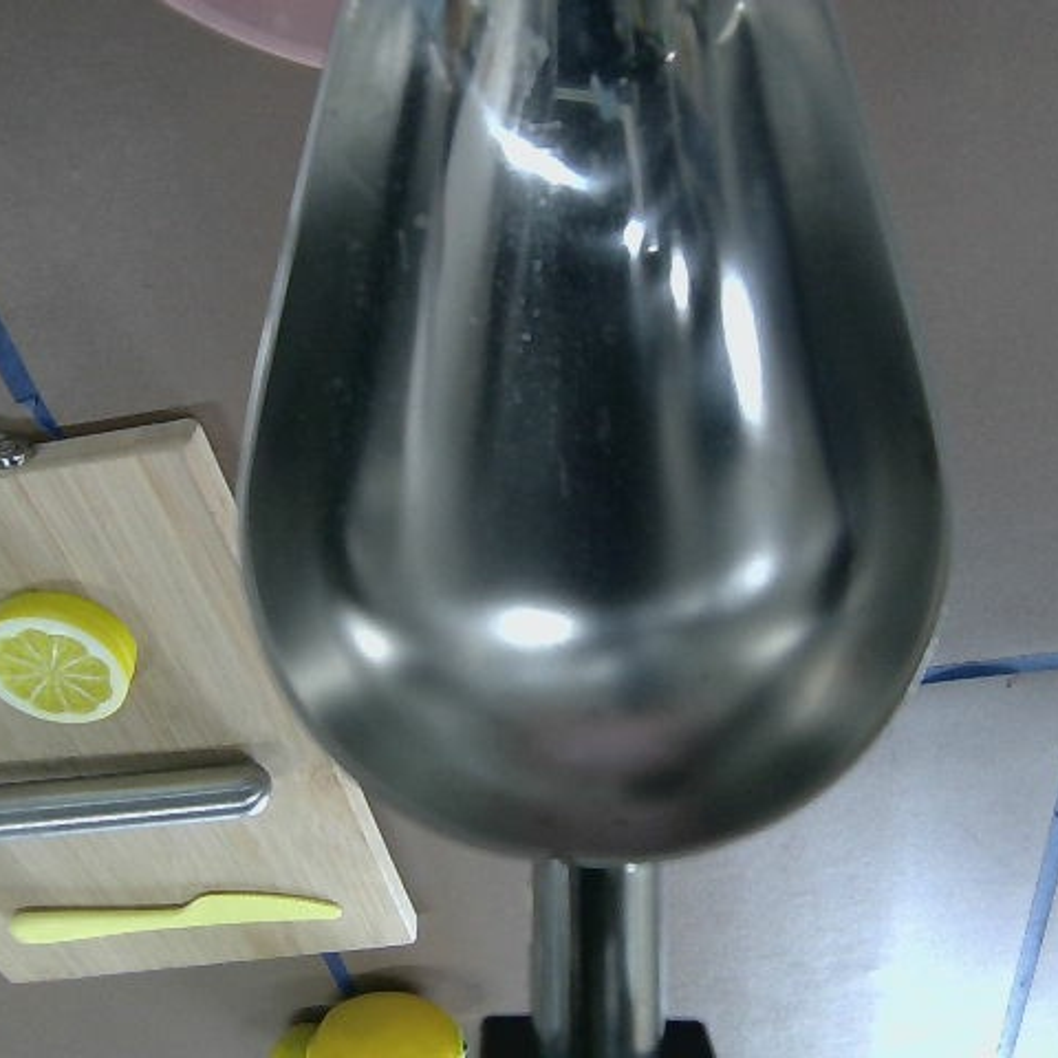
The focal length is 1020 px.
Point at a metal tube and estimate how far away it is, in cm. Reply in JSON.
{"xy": [596, 913], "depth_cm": 12.1}
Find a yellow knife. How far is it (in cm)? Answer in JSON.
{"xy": [212, 909], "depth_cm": 52.5}
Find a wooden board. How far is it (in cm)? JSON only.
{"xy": [120, 519], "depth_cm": 37.5}
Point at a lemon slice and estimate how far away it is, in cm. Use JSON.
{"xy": [56, 655], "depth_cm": 39.7}
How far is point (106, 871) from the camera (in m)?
0.510
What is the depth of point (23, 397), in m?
0.363
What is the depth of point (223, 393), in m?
0.360
